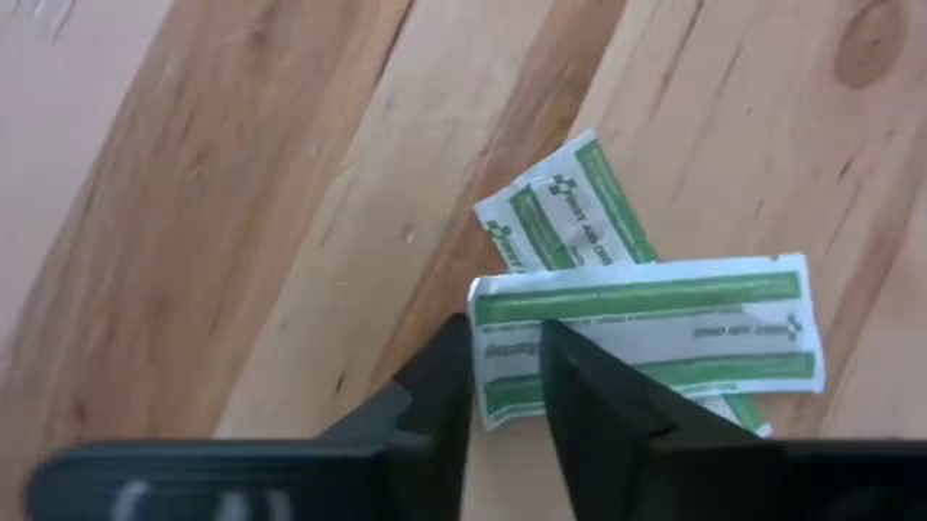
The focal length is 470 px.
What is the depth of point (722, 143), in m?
0.10
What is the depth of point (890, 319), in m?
0.10
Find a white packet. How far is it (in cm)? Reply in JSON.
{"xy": [706, 320], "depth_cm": 10.1}
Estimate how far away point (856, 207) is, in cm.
9.8
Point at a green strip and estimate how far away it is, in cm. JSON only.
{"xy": [548, 245], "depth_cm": 10.0}
